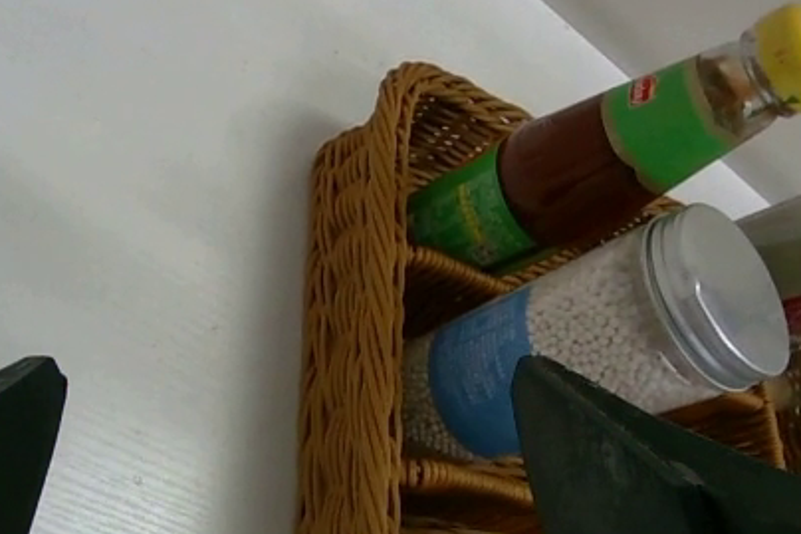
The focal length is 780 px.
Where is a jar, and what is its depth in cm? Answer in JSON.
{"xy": [621, 336], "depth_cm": 23.6}
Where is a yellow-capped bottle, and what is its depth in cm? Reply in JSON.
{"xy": [621, 135], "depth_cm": 26.4}
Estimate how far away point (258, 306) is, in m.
0.329
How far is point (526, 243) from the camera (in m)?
0.303
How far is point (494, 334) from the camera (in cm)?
27.5
